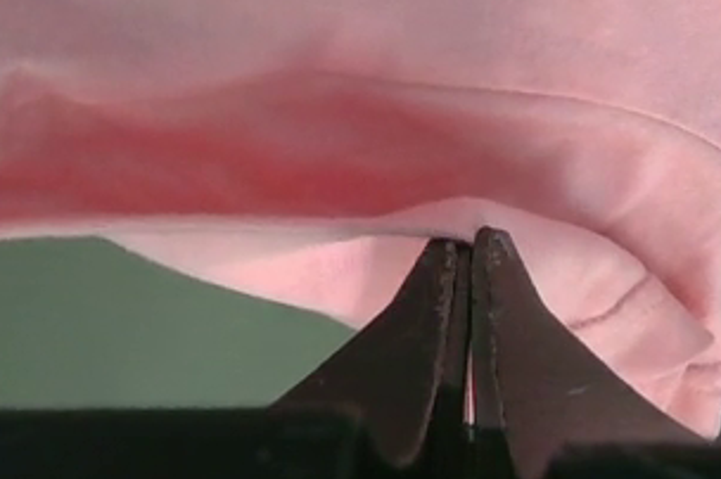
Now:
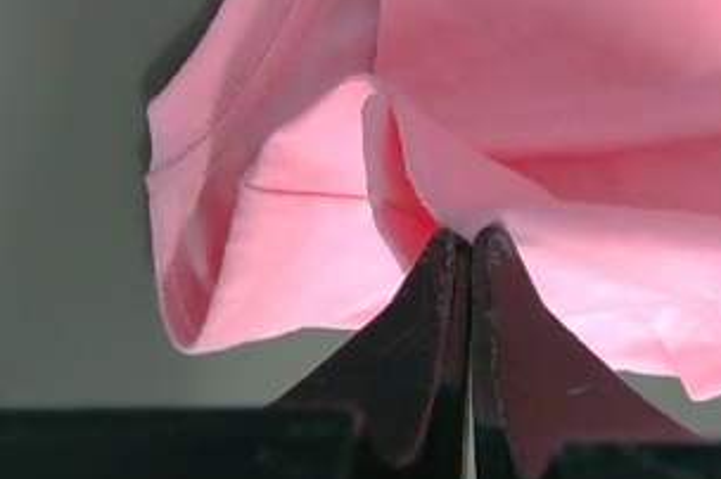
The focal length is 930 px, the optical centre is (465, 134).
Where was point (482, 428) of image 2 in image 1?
on the gripper
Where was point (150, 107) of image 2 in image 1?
out of view
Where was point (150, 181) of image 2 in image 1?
out of view
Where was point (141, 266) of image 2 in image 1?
out of view
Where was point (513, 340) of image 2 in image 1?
on the gripper
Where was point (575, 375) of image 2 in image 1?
on the gripper
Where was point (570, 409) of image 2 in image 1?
on the gripper
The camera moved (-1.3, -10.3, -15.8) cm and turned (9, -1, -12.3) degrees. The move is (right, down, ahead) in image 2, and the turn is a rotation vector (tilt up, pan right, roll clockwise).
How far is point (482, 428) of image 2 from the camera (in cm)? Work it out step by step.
In image 1: it moves with the camera, so can't triangulate
Estimated depth: about 7.5 cm
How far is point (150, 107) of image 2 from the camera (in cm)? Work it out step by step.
In image 1: out of view, so can't triangulate
Estimated depth: about 23.2 cm
